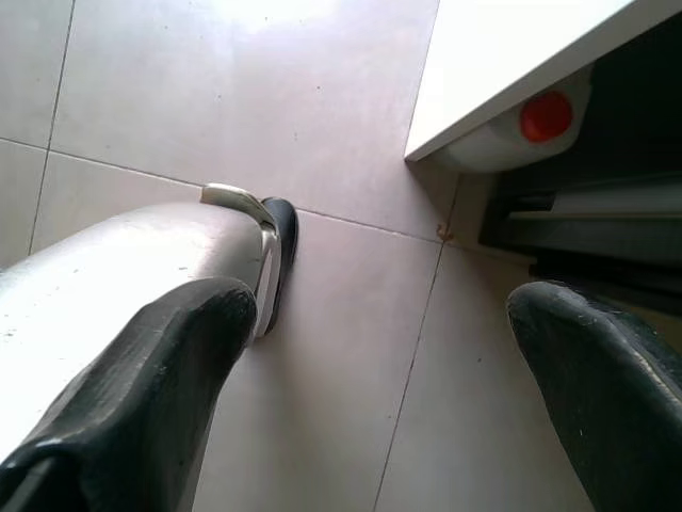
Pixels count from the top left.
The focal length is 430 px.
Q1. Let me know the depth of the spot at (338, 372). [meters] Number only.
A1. 0.66

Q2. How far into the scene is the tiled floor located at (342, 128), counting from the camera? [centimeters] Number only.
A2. 62

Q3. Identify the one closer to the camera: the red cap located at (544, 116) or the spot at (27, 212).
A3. red cap located at (544, 116)

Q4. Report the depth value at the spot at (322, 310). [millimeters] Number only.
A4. 645

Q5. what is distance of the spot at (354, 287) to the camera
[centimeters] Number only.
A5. 64

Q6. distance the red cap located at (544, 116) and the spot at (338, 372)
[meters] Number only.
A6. 0.45

